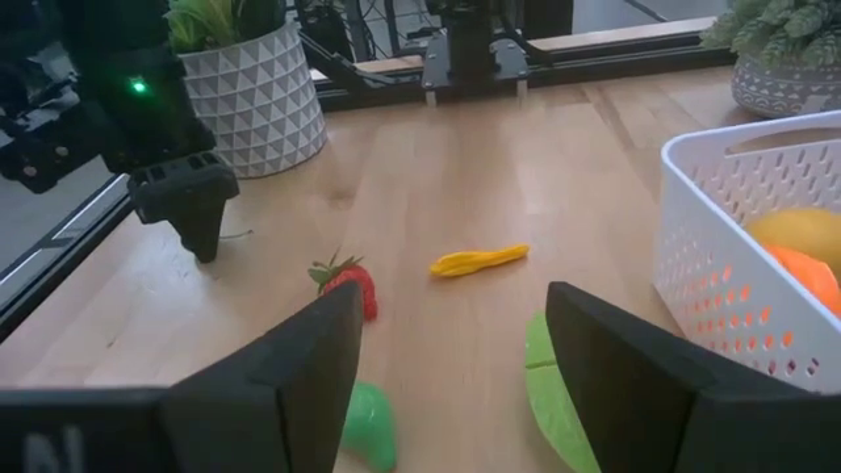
[request] Does a tool sliding straight from the red toy strawberry seen at (329, 275) to the lemon seen at (798, 229) move toward the image's right edge?
[reply] Yes.
[request] If the lemon seen at (798, 229) were slid straight toward the red toy strawberry seen at (329, 275), would it move left or right across the image?
[reply] Left.
